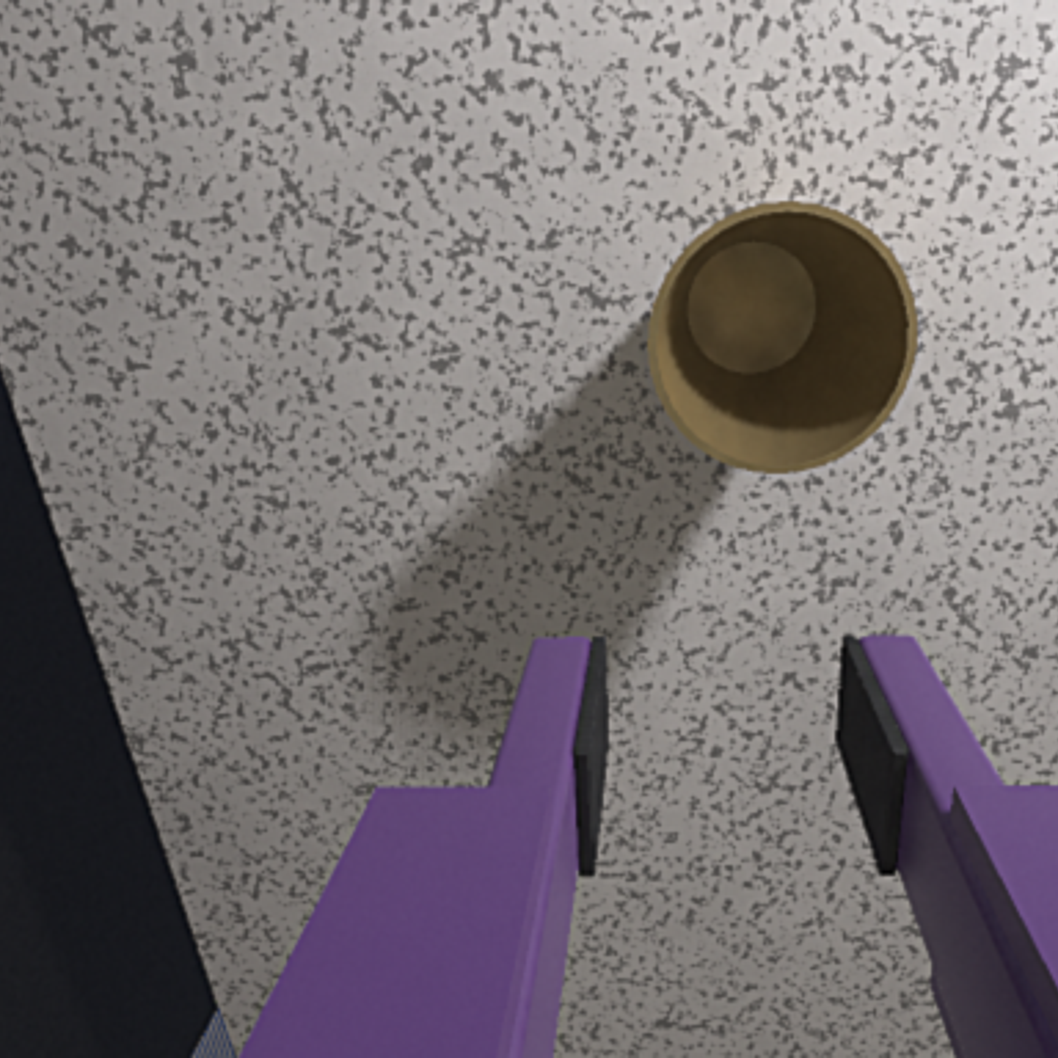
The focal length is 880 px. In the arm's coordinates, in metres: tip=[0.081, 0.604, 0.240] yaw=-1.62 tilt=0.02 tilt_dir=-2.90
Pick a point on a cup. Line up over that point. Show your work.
Cup: pixel (783, 337)
Spot straight below the gripper: (682, 389)
Gap right in the image ~ 0.045 m
Gap up in the image ~ 0.024 m
Image right, in the arm's axes = (cos(yaw), sin(yaw)) = (cos(-1.62), sin(-1.62)) = (-0.049, -0.999)
Image up, in the arm's axes = (-sin(yaw), cos(yaw)) = (0.999, -0.049)
Move = gap right * image right + gap up * image up = 0.045 * (-0.049, -0.999) + 0.024 * (0.999, -0.049) = (0.022, -0.046) m
Target = tip + move = (0.081, 0.604) + (0.022, -0.046) = (0.103, 0.558) m
Distance to move = sqrt(0.022**2 + (-0.046)**2) = 0.051 m
Lined up before moving (within 0.02 m)? 0.051 >= 0.02, so no
